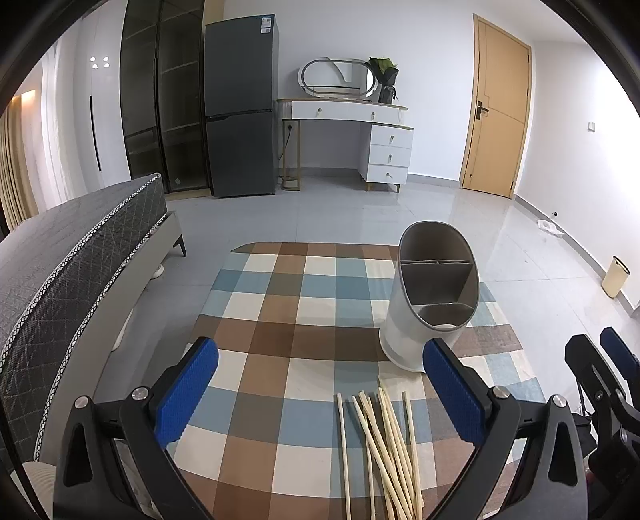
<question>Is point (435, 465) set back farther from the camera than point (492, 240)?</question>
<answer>No</answer>
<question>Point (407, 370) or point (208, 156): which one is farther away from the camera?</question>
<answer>Point (208, 156)</answer>
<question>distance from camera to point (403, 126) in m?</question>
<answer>About 1.50 m</answer>
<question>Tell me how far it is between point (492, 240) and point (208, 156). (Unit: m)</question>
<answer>About 2.04 m</answer>
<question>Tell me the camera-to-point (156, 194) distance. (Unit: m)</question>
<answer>About 0.82 m</answer>
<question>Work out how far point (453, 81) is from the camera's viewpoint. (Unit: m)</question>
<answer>About 1.53 m</answer>
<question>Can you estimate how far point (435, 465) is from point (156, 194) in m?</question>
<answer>About 1.16 m</answer>
